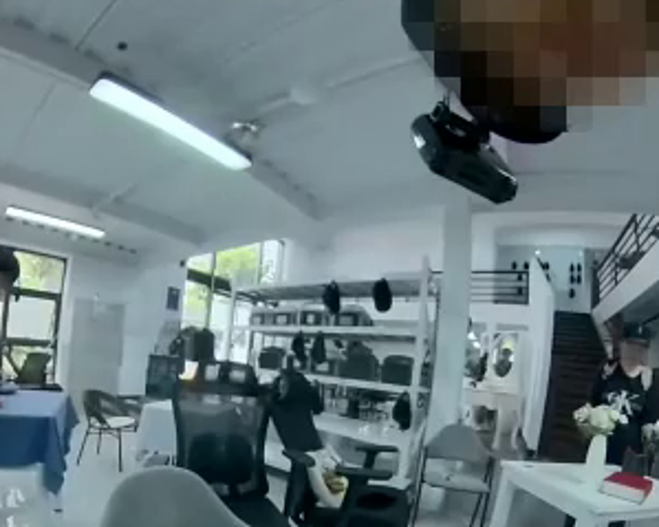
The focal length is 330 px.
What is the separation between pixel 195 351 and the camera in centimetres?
603.7

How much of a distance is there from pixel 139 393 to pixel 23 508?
4053 millimetres

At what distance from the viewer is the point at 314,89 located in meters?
1.980

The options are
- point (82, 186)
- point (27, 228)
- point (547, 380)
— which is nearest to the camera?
point (82, 186)

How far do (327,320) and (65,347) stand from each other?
167.03 inches

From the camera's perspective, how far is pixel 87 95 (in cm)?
209.8

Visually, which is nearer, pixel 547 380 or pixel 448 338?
pixel 448 338

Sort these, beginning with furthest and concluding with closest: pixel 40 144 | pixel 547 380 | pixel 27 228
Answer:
pixel 547 380
pixel 27 228
pixel 40 144

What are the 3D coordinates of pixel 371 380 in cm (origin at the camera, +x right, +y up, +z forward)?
(39.6, -101.4, 283.3)

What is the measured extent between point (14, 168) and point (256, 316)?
3.132 m

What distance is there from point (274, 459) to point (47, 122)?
3.688 meters

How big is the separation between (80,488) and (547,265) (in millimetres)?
9901

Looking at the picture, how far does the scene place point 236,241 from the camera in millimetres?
4586

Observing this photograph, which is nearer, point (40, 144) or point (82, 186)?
point (40, 144)

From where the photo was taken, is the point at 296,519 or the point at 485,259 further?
the point at 485,259

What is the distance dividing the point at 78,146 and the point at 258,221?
231.8cm

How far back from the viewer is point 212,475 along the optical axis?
4.159 ft

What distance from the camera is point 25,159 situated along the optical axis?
2.630 m

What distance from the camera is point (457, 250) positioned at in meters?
3.025

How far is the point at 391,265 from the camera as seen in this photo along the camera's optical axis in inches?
317.99

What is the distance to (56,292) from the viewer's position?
423.6 cm

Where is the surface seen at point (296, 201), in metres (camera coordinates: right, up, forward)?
(-0.335, 0.652, 3.592)

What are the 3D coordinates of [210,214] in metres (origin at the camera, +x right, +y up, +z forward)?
(-1.513, 0.682, 4.264)
